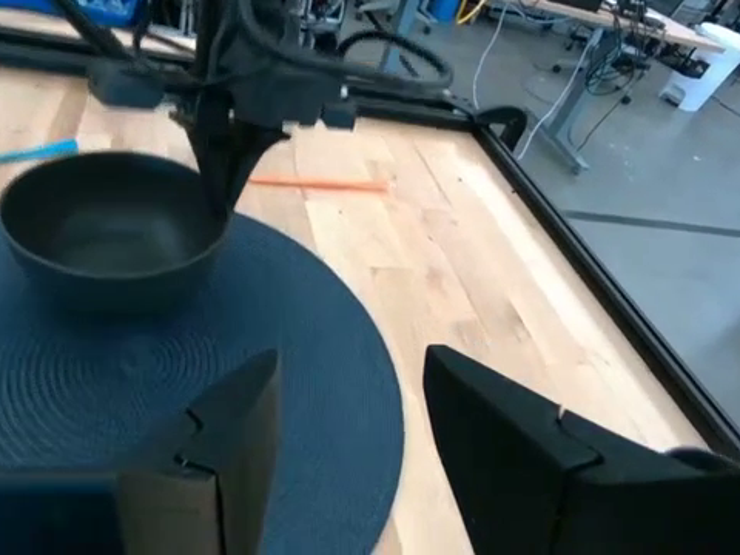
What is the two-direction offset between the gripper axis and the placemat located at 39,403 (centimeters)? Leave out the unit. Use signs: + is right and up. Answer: (-17.3, -12.3)
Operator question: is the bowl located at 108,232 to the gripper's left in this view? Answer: yes
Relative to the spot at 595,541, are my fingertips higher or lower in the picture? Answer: higher
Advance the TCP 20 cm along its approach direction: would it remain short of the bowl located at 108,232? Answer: yes
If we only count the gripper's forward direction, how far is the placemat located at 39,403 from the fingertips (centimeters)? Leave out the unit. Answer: 16.5
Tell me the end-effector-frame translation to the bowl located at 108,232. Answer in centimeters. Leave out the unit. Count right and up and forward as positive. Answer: (-16.4, -4.6, 28.6)
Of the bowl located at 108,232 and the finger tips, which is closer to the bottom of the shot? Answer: the finger tips
